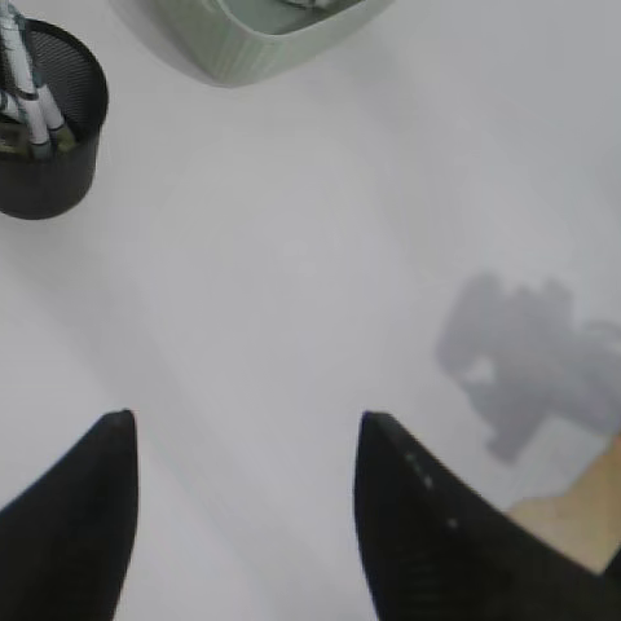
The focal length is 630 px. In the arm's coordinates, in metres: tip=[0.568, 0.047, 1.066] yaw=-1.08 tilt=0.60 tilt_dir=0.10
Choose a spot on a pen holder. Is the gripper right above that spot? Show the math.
Pen holder: pixel (27, 188)
Where the gripper would land: (122, 422)
Gap right in the image ~ -0.061 m
Gap up in the image ~ 0.130 m
Image right, in the arm's axes = (cos(yaw), sin(yaw)) = (cos(-1.08), sin(-1.08)) = (0.471, -0.882)
Image up, in the arm's axes = (-sin(yaw), cos(yaw)) = (0.882, 0.471)
Move = gap right * image right + gap up * image up = -0.061 * (0.471, -0.882) + 0.130 * (0.882, 0.471) = (0.086, 0.115) m
New position = tip + move = (0.568, 0.047) + (0.086, 0.115) = (0.654, 0.162) m
Length of the move = sqrt(0.086**2 + 0.115**2) = 0.144 m
Lined up (within 0.02 m)? 0.144 >= 0.02, so no
